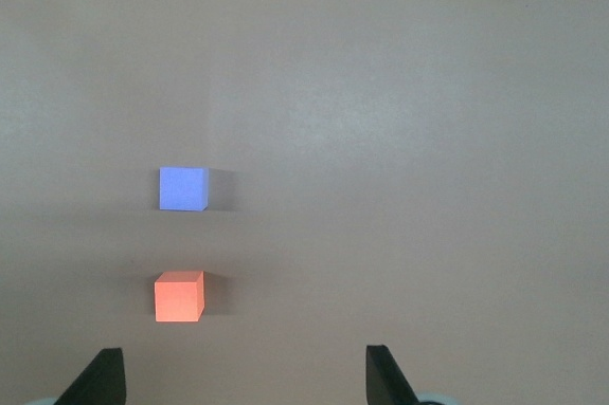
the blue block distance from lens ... 58 centimeters.
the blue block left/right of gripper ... Left.
